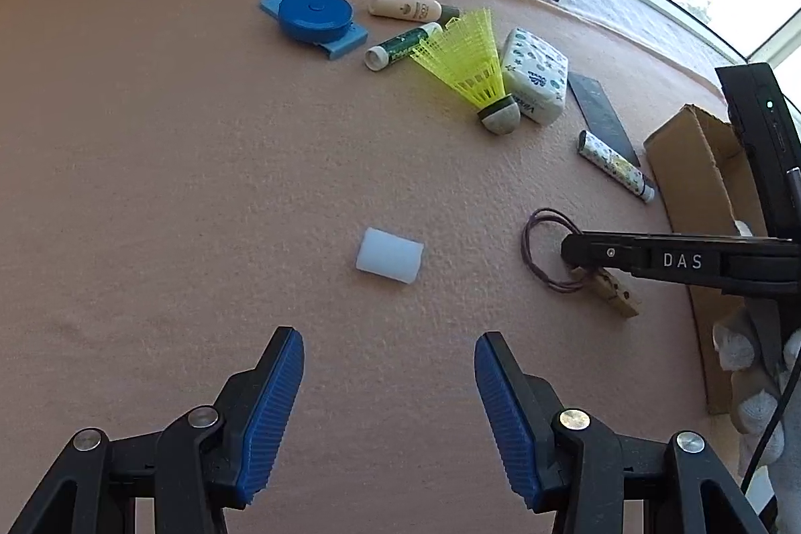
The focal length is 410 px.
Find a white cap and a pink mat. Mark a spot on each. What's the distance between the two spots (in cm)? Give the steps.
White cap: pixel (389, 256), depth: about 19.4 cm
Pink mat: pixel (119, 174), depth: about 17.8 cm
Gap in the image plane: about 14.4 cm
Depth gap = 19.4 - 17.8 = 1.6 cm
Distance = sqrt(gap in the image plane^2 + depth gap^2) = sqrt(14.4^2 + 1.6^2) = 14.5 cm
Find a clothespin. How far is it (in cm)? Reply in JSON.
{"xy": [612, 292], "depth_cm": 23.2}
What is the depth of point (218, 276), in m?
0.176
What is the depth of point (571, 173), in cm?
27.5
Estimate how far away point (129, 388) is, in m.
0.143
